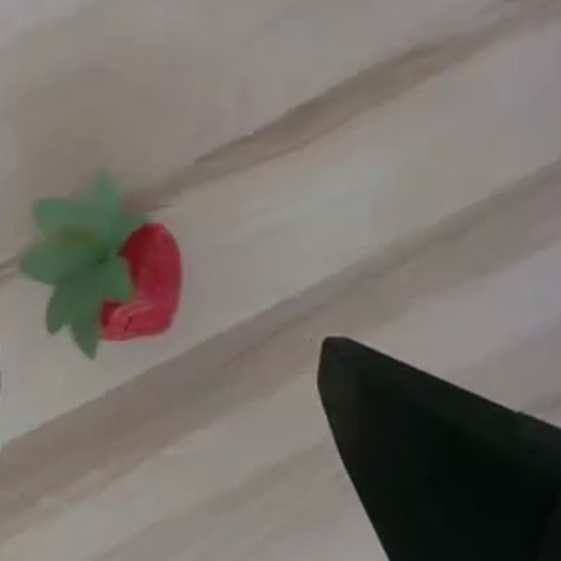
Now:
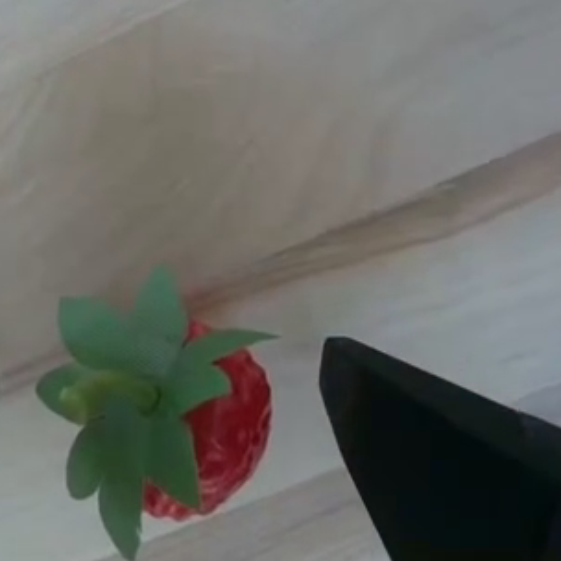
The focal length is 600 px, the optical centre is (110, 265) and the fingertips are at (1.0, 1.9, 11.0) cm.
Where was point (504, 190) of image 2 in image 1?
[327, 117]
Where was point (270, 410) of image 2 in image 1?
[180, 264]
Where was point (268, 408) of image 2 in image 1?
[179, 263]
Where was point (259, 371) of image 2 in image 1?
[169, 236]
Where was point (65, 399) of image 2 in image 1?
[42, 271]
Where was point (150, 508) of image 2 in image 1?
[104, 328]
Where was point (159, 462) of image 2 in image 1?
[108, 289]
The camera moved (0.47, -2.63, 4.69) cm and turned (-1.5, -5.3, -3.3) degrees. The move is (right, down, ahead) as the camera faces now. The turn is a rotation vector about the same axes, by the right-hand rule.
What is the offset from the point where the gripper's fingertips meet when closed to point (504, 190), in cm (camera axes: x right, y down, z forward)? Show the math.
In image 1: (327, 117)
Lens distortion: small
Without the rotation = (327, 117) rotated by (1.5, 5.3, 3.3) degrees = (403, 109)
Shift in x = 403 - 504 = -101 px
Pixels from centre = 403 - 110 = 293 px
Depth = (focal length * move right - pixels from centre * move ahead) / shift = (600 * 0.47 - 293 * 4.69) / (-101) = (282 - 1374.17) / (-101) = -1092.17 / (-101) = 10.8 cm
Right of the camera = (x - centre x) * depth / focal length = (504 - 110) * 10.8 / 600 = 7.1 cm
Down from the camera = (y - centre y) * depth / focal length = (190 - 265) * 10.8 / 600 = -1.4 cm
Offset = (right, down, depth) - fingertips = (7.1, -1.4, 10.8) - (1.0, 1.9, 11.0) = (6.1, -3.3, -0.2) cm
Between the fingers? no
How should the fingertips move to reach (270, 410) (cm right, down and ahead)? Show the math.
In image 1: (180, 264)
Lens distortion: small
Without the rotation = (180, 264) rotated by (1.5, 5.3, 3.3) degrees = (237, 254)
Shift in y = 254 - 410 = -156 px
Pixels from centre = 254 - 265 = -11 px
Depth = (focal length * move down - pixels from centre * move ahead) / shift = (600 * (-2.63) - (-11) * 4.69) / (-156) = (-1578 - (-51.59)) / (-156) = -1526.41 / (-156) = 9.8 cm
Right of the camera = (x - centre x) * depth / focal length = (270 - 110) * 9.8 / 600 = 2.6 cm
Down from the camera = (y - centre y) * depth / focal length = (410 - 265) * 9.8 / 600 = 2.4 cm
Offset = (right, down, depth) - fingertips = (2.6, 2.4, 9.8) - (1.0, 1.9, 11.0) = (1.6, 0.5, -1.2) cm
Between the fingers? yes
